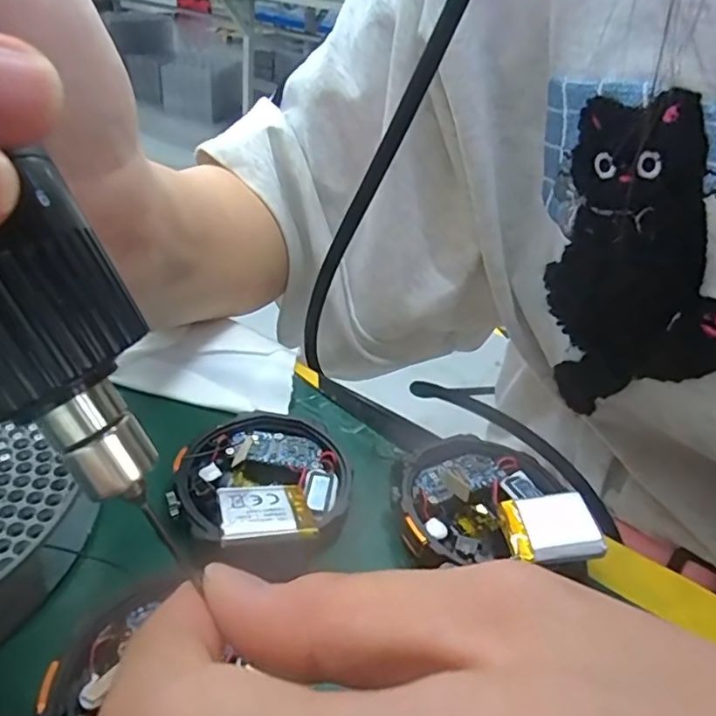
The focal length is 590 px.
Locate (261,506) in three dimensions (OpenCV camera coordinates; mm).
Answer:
(-25, 38, 149)

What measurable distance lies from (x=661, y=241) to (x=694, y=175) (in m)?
0.020

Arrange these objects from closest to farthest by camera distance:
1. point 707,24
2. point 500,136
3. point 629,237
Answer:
point 707,24, point 629,237, point 500,136

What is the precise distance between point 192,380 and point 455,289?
0.130 metres

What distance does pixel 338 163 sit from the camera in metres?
0.274

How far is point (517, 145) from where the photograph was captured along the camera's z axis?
235 mm

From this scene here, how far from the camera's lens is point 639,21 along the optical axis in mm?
173

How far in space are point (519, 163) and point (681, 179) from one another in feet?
0.260

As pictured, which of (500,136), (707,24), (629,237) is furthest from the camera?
(500,136)

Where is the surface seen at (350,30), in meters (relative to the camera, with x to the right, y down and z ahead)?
(-0.003, -0.141, 0.249)

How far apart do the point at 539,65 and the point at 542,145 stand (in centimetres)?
2.8

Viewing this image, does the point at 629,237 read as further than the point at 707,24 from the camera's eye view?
Yes

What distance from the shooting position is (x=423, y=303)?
27.5 centimetres

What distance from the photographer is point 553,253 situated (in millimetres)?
226

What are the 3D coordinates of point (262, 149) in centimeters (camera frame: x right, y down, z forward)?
(-4.4, -9.6, 26.5)

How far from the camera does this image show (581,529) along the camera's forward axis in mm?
152

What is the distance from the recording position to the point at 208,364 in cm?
21.2

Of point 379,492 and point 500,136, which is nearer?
point 379,492

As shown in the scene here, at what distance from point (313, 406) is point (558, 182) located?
4.67 inches

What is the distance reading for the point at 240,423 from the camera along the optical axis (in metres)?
0.180

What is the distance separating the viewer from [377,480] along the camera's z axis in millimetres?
181
